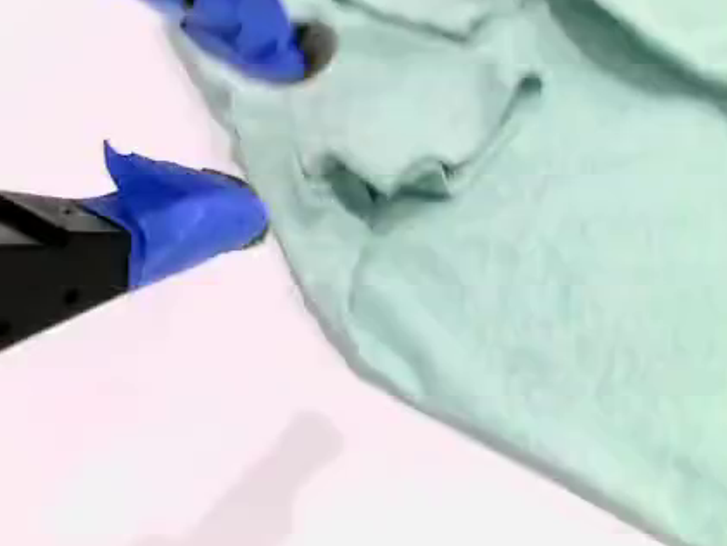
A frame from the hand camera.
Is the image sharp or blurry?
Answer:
Somewhat blurry
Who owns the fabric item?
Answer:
Can't tell from the photo
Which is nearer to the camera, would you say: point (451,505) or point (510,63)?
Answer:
point (451,505)
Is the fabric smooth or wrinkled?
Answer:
Wrinkled, with some folds
